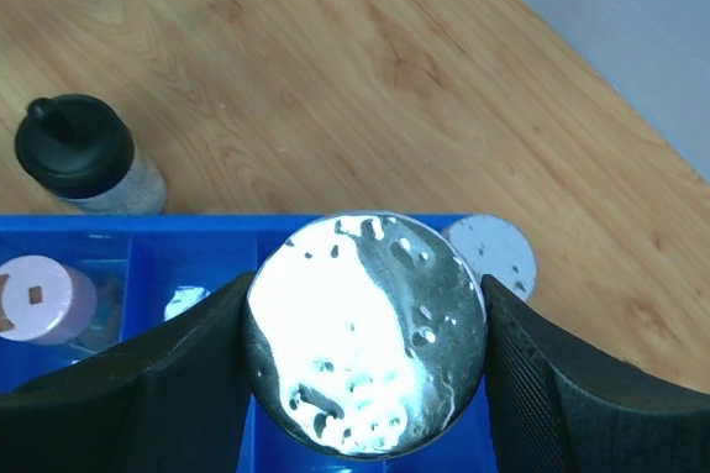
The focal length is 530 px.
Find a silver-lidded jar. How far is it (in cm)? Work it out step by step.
Location: (366, 324)
Opposite edges: (353, 212), (379, 458)
Size in the image = √((379 - 353)² + (458 - 212)²) = 247 px
Real size ≈ 5.5 cm
Distance = focal length · real size / size in the image = 530 · 5.5 / 247 = 11.8 cm
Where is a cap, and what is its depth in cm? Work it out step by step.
Location: (493, 246)
Opposite edges: (468, 216), (531, 292)
Size in the image = √((531 - 468)² + (292 - 216)²) = 99 px
Real size ≈ 5.3 cm
Distance = focal length · real size / size in the image = 530 · 5.3 / 99 = 28.4 cm
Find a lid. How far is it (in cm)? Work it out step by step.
Location: (75, 147)
Opposite edges: (51, 191), (97, 100)
Size in the image = √((97 - 51)² + (191 - 100)²) = 102 px
Real size ≈ 6.1 cm
Distance = focal length · real size / size in the image = 530 · 6.1 / 102 = 31.7 cm
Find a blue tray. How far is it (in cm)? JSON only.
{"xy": [166, 252], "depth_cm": 38.5}
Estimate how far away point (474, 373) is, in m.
0.118
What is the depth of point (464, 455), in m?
0.398
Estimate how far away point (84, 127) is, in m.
0.321
